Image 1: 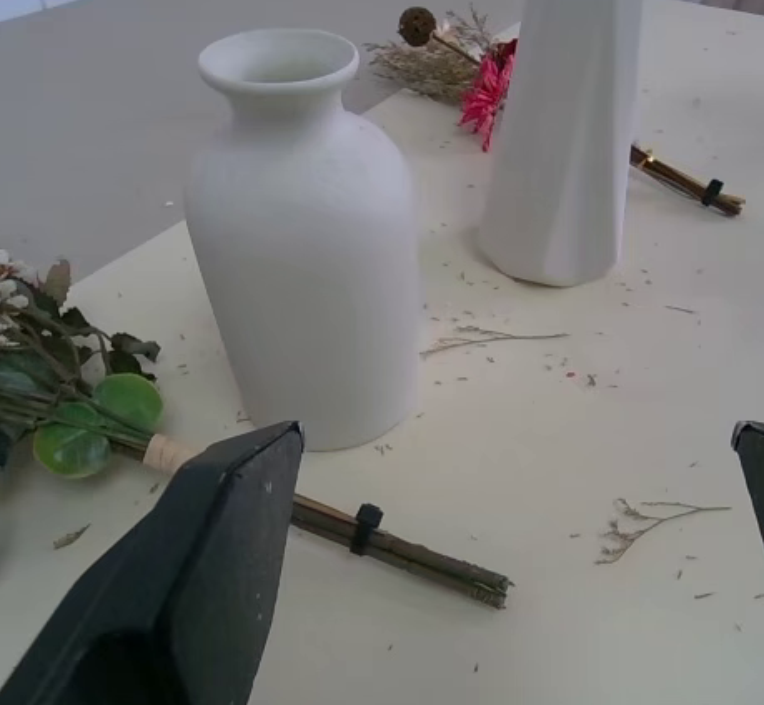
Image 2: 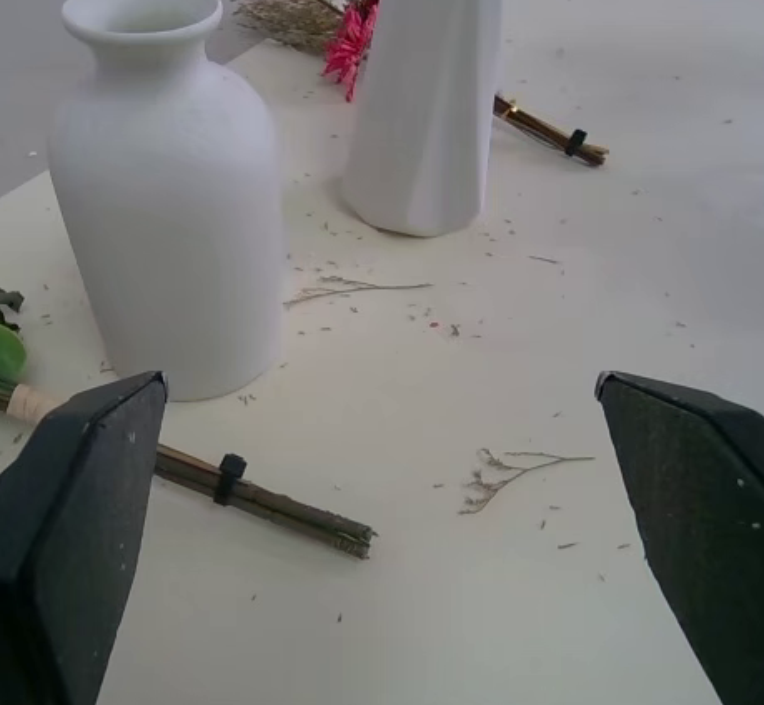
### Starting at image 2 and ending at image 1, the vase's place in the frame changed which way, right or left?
Right.

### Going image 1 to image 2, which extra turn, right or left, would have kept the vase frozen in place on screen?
Left.

